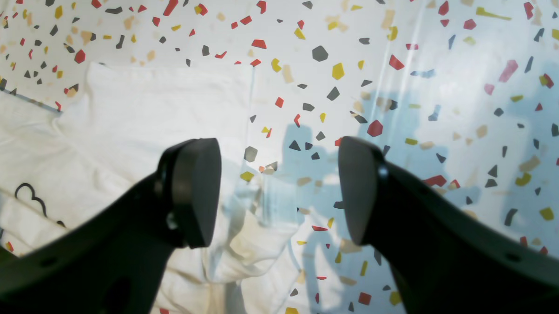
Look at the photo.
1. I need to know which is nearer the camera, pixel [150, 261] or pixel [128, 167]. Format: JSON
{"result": "pixel [150, 261]"}
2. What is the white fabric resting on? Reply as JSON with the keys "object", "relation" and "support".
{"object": "white fabric", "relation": "on", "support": "speckled surface"}
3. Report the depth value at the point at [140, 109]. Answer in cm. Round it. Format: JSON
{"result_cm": 25}
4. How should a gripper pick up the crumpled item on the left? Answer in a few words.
pinch a raised fold and lift
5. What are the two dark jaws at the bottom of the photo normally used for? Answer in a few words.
gripping and holding objects
